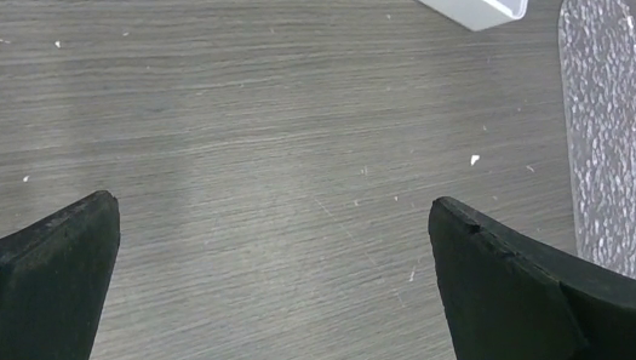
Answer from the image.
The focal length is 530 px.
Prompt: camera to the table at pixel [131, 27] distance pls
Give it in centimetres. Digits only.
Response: 28.5

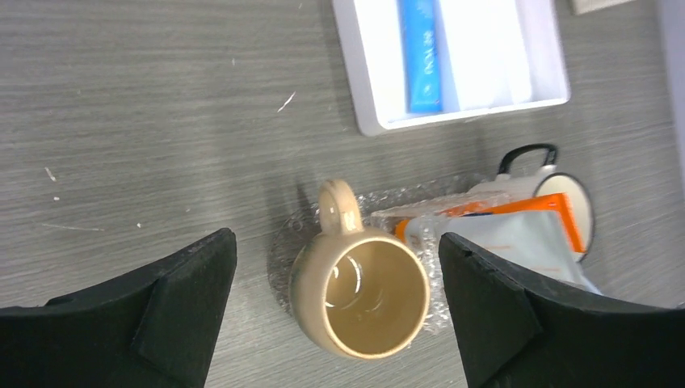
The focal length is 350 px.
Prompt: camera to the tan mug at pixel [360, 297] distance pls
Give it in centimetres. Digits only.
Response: 30.2

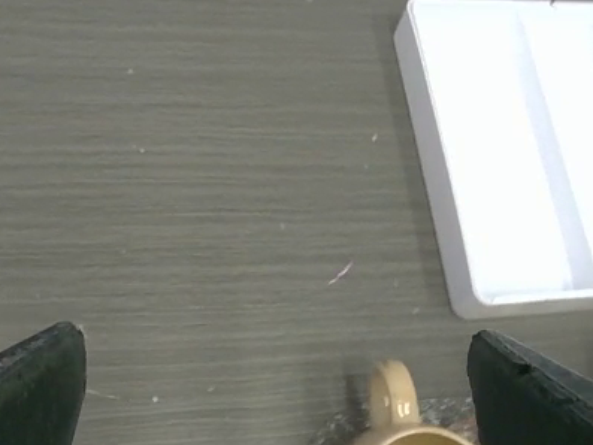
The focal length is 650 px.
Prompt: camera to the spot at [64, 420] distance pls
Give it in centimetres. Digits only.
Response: 13.2

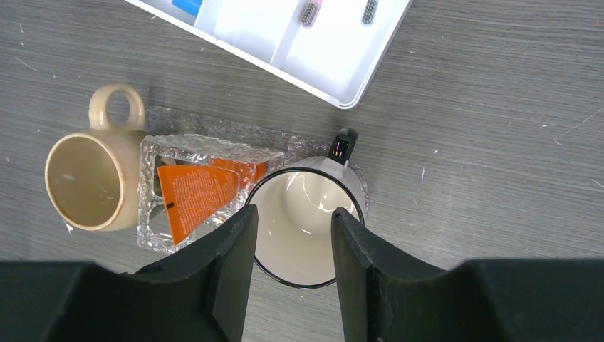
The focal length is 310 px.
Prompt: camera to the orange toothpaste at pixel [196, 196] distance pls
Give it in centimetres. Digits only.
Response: 19.6

